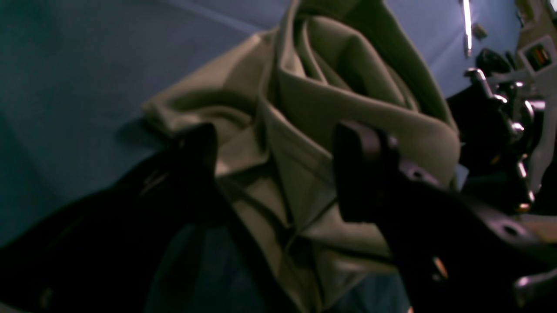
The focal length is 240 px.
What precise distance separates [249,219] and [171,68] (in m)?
0.12

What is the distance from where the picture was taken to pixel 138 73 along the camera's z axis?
0.15 m

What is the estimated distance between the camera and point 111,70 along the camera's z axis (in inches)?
5.74

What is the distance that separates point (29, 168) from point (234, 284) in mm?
132

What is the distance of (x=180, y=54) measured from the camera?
0.17 metres

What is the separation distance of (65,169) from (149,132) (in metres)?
0.05

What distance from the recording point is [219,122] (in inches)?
6.31

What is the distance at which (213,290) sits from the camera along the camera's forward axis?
15.2 cm

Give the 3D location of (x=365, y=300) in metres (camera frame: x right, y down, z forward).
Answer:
(0.074, 0.126, 0.210)

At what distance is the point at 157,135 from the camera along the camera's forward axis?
0.15 meters

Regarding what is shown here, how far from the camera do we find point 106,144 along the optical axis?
0.452 ft

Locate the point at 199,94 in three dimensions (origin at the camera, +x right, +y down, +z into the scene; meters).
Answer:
(-0.054, -0.042, 0.152)

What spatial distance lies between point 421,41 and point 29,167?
1.427ft

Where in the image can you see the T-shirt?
(304, 131)

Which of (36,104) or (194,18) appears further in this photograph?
(194,18)

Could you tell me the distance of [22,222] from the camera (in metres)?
0.12
